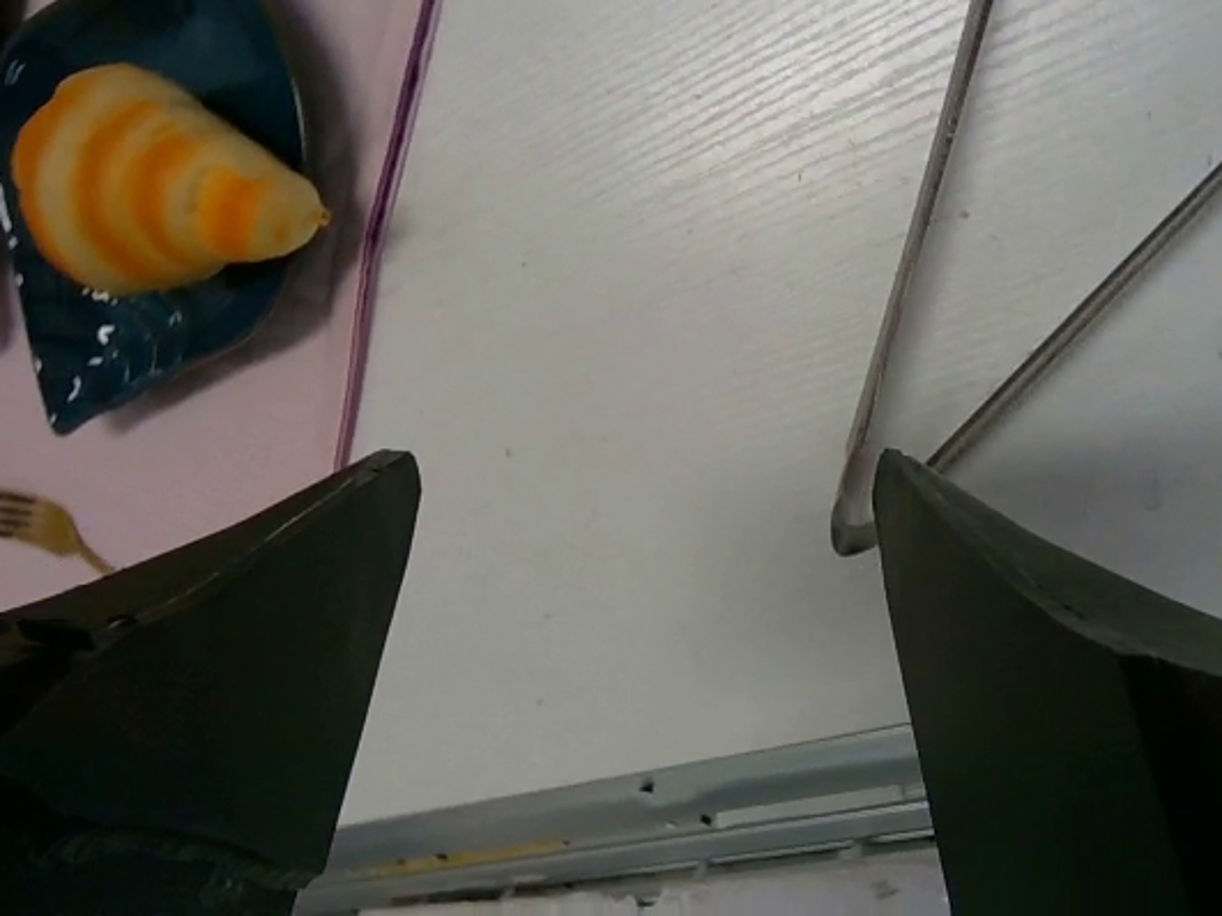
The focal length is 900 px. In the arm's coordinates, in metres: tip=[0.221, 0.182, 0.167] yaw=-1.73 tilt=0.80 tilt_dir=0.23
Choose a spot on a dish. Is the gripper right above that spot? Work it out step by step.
Dish: at (97, 321)
Going straight down, the gripper lands at: (839, 354)
Gap right in the image ≈ -0.304 m
Gap up in the image ≈ 0.000 m
Image right, in the arm's axes = (cos(yaw), sin(yaw)) = (cos(-1.73), sin(-1.73)) = (-0.159, -0.987)
Image up, in the arm's axes = (-sin(yaw), cos(yaw)) = (0.987, -0.159)
Move = gap right × image right + gap up × image up = -0.304 × (-0.159, -0.987) + 0.000 × (0.987, -0.159) = (0.048, 0.300) m
New position = tip + move = (0.221, 0.182) + (0.048, 0.300) = (0.269, 0.482) m
Distance to move = √(0.048² + 0.300²) = 0.304 m
Lined up (within 0.02 m)? 0.304 ≥ 0.02, so no
